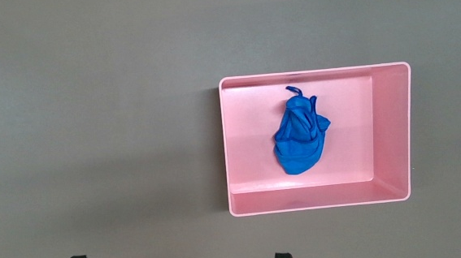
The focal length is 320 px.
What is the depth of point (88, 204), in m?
0.651
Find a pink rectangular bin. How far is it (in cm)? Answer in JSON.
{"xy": [362, 168], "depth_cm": 64.6}
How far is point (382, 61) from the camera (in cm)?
61.4
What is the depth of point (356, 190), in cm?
61.3
